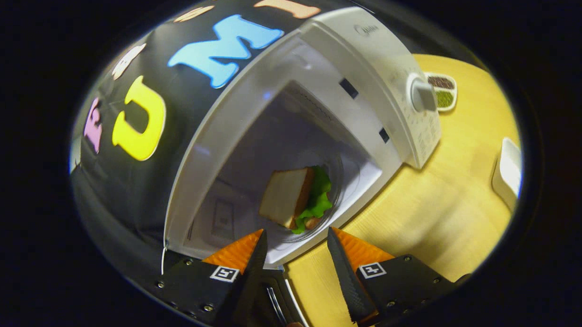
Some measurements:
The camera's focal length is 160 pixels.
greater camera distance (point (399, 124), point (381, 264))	point (399, 124)
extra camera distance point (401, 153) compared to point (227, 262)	3.4 inches
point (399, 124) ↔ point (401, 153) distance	2.6 inches
